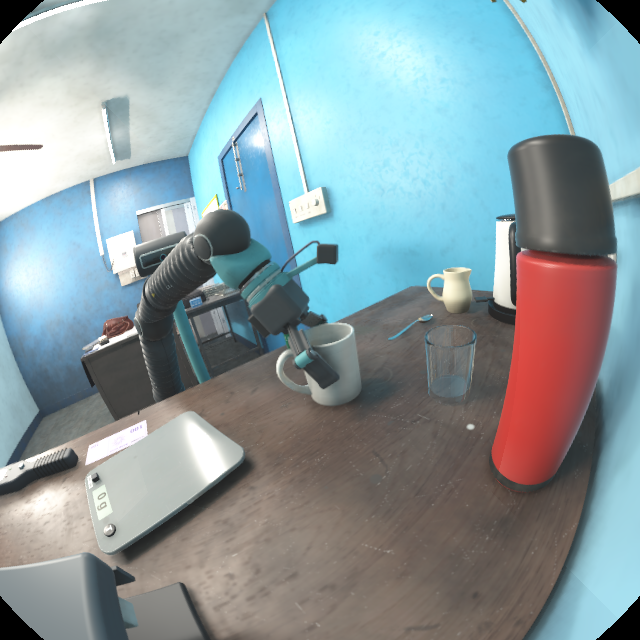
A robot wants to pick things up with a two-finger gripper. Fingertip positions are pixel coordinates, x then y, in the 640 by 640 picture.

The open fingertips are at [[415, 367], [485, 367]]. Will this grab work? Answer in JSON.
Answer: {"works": true}

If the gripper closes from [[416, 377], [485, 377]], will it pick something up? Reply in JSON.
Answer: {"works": false, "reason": "slips"}

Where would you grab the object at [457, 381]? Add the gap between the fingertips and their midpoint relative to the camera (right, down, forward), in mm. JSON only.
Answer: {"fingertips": [[417, 357], [483, 356]], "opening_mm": 85, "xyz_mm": [162, 46, 286]}

